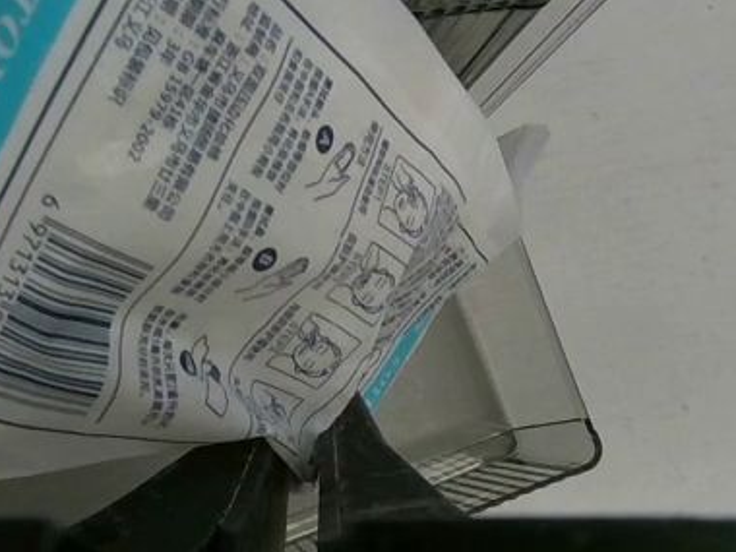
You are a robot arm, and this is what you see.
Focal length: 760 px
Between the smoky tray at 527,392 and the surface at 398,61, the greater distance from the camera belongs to the smoky tray at 527,392.
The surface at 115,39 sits 0.084 m from the camera.
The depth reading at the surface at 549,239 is 0.284 m.
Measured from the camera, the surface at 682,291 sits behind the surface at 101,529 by 0.218 m.
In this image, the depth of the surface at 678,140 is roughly 0.308 m.
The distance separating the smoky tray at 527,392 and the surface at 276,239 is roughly 0.183 m.
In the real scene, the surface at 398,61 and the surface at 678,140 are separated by 0.229 m, point to point.
